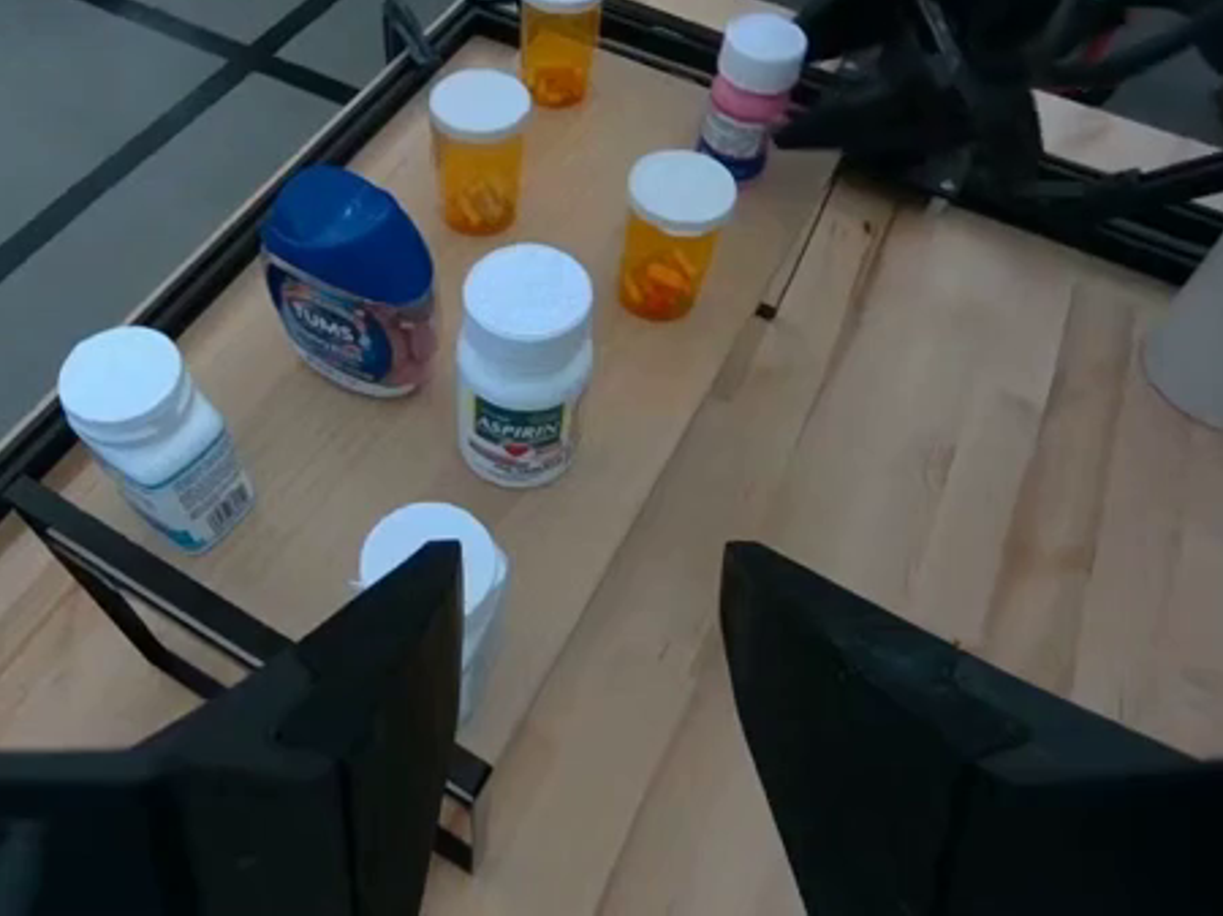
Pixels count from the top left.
Prompt: Is a right pan the correct fix for the white bottle at (145, 422) being off-centre? Format: JSON
Response: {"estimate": "no"}

Prompt: Suppose a robot drags the white bottle at (145, 422) a little to the left. Relative to the image, is that toward the centre or away from the centre? Format: JSON
Response: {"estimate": "away from the centre"}

